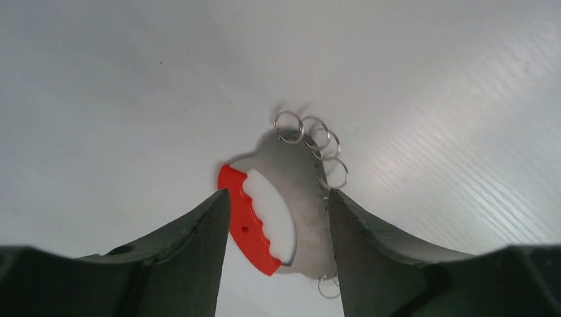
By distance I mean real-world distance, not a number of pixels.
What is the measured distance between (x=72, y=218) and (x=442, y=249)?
0.955 feet

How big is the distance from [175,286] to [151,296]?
0.013m

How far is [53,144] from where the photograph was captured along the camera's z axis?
21.4cm

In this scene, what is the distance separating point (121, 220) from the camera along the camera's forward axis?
0.813 feet

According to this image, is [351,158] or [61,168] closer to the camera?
[351,158]

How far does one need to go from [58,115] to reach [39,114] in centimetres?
1.5

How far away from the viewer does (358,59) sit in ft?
0.545

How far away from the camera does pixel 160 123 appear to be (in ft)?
0.648

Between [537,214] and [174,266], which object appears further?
[537,214]

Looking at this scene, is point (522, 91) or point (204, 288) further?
point (522, 91)

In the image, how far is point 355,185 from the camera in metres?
0.210

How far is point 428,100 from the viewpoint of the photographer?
174 mm

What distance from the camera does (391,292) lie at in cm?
6.5

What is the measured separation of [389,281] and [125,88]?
0.192 meters

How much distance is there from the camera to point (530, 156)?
18.7cm

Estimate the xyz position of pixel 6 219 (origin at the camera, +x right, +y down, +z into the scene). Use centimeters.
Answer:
(-25.3, 5.5, 25.9)

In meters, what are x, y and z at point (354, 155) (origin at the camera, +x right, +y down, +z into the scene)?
(0.050, -0.003, 0.198)

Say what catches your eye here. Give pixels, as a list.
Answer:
- keyring (302, 129)
